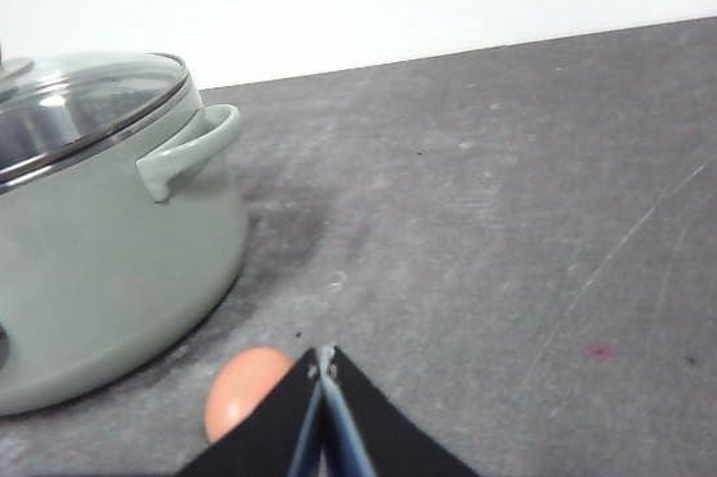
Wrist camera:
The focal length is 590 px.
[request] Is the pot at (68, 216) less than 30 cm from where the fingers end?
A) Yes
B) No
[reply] A
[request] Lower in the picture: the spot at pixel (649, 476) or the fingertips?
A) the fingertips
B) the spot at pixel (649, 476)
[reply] B
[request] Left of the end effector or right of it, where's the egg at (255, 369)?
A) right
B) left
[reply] B
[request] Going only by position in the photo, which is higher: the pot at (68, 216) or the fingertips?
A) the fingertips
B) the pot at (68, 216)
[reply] B
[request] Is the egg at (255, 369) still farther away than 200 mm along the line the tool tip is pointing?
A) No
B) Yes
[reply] A
